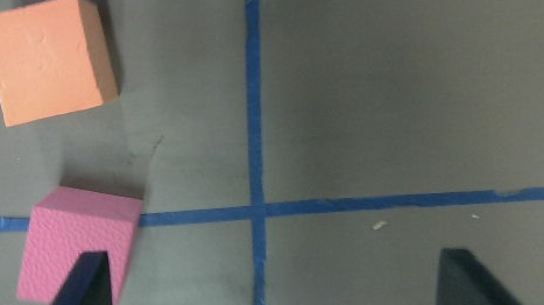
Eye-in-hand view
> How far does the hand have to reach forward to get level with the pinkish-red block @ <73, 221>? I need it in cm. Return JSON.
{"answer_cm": 15.2}
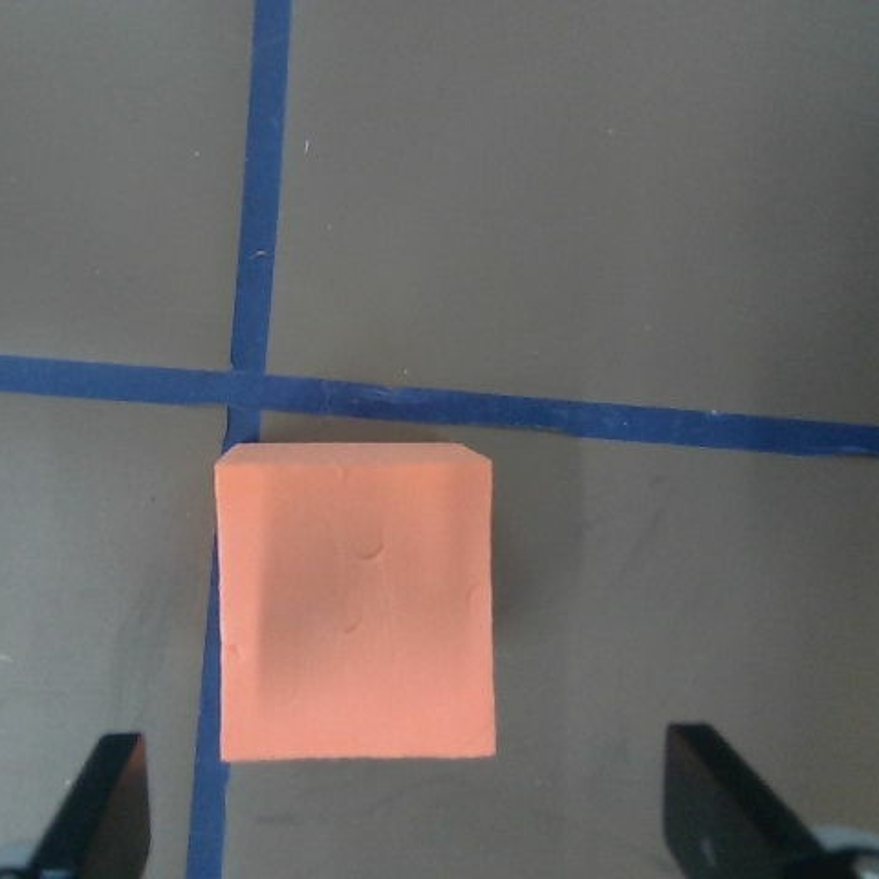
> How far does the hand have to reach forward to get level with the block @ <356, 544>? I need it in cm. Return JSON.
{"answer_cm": 1.8}
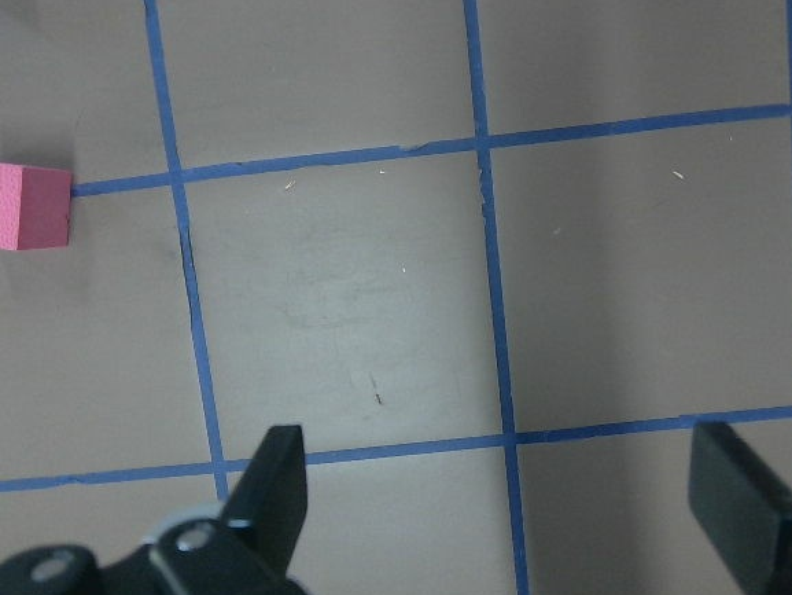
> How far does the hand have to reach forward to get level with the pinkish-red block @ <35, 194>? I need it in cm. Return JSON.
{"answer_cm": 30.9}
